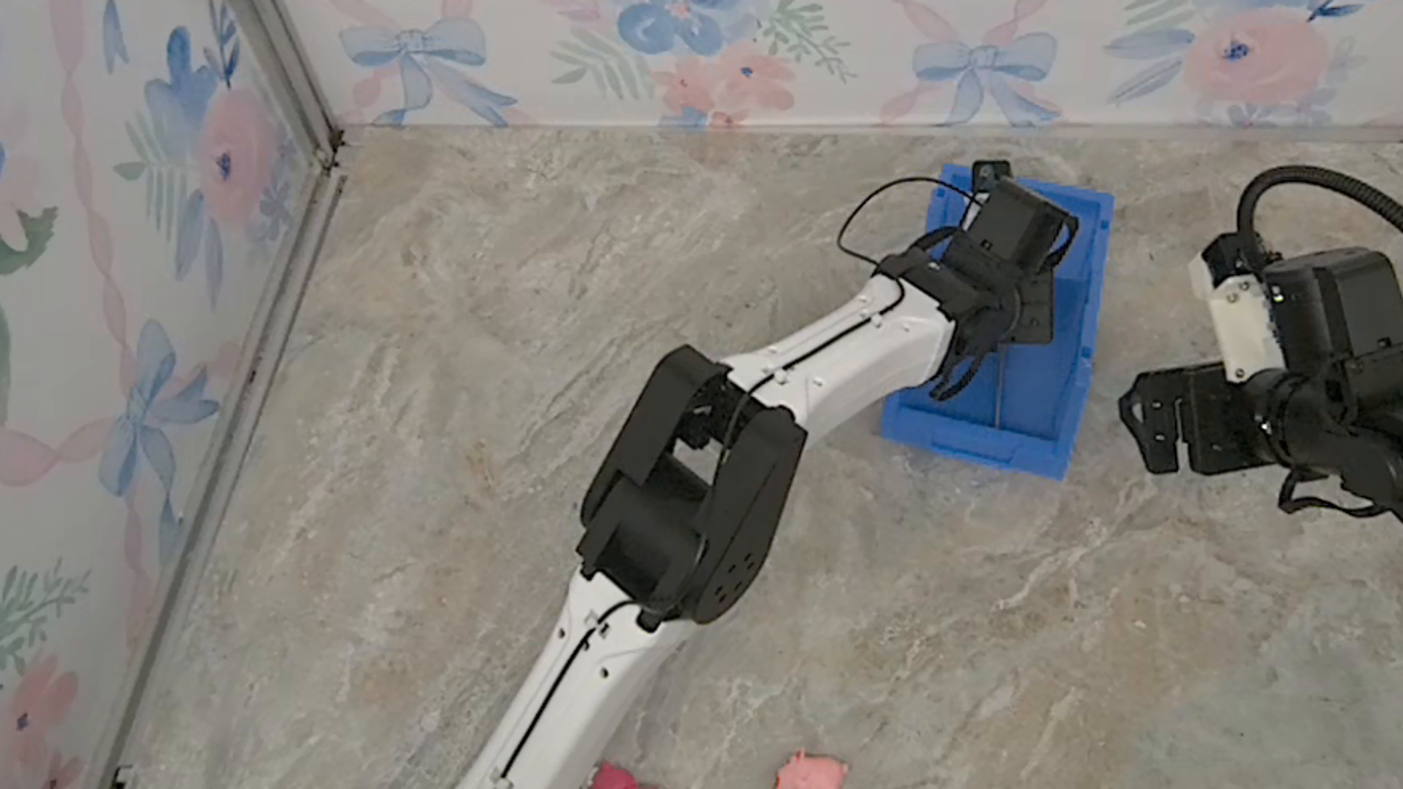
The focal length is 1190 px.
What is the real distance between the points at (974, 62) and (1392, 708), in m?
0.68
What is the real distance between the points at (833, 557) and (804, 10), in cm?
52.0
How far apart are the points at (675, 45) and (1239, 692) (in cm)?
76.3
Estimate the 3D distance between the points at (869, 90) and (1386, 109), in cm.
54.3
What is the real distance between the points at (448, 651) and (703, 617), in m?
0.35
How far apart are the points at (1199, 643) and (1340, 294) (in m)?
0.39
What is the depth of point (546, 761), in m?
0.65
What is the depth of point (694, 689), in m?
0.88
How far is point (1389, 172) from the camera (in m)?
1.20
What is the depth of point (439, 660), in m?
0.89
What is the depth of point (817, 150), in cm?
121.3
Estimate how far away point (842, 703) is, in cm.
87.1
